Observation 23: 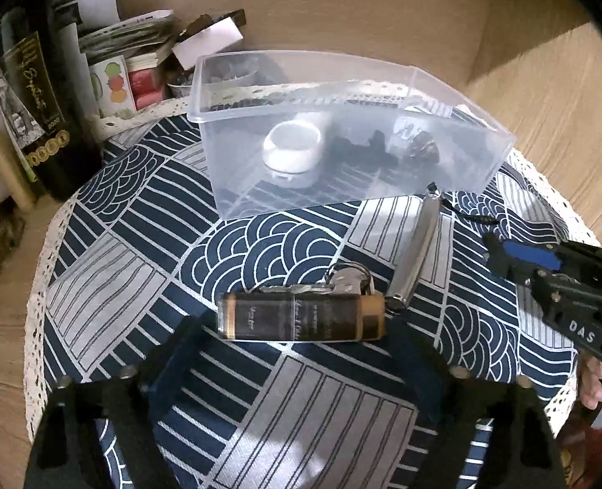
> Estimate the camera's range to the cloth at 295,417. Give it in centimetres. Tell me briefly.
9.3 centimeters, roughly.
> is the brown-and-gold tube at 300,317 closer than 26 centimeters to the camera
Yes
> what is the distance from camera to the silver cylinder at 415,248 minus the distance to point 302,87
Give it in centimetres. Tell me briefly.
Around -10.0 centimeters, I think.
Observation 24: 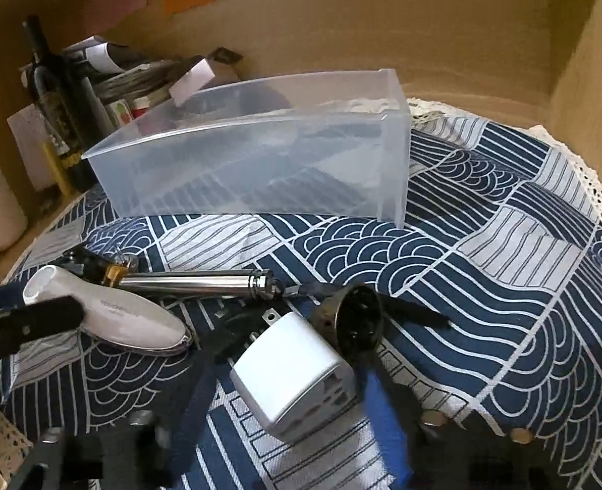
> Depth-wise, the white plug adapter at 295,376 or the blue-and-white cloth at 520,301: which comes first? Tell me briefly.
The white plug adapter is the nearer one.
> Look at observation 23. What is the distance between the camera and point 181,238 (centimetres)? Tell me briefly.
That's 13.9 centimeters.
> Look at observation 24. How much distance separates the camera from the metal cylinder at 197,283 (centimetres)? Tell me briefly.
Roughly 16.1 centimeters.
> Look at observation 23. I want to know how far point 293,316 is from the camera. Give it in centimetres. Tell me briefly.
Estimated at 11.0 centimeters.
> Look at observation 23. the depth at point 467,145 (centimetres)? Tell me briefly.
Approximately 15.2 centimeters.
